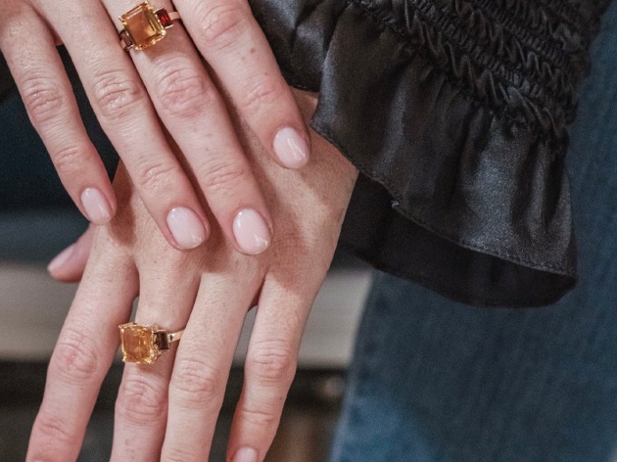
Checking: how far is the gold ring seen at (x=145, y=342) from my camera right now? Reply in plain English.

Looking through the camera, the gold ring seen at (x=145, y=342) is about 426 mm away.

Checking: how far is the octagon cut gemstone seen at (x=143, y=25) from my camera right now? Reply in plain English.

Looking through the camera, the octagon cut gemstone seen at (x=143, y=25) is about 417 mm away.

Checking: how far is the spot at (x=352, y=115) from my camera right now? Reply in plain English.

Looking through the camera, the spot at (x=352, y=115) is about 402 mm away.

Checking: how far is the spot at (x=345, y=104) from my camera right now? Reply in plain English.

Looking through the camera, the spot at (x=345, y=104) is about 400 mm away.

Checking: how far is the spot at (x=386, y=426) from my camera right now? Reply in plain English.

Looking through the camera, the spot at (x=386, y=426) is about 547 mm away.

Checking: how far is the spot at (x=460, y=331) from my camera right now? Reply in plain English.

Looking through the camera, the spot at (x=460, y=331) is about 522 mm away.

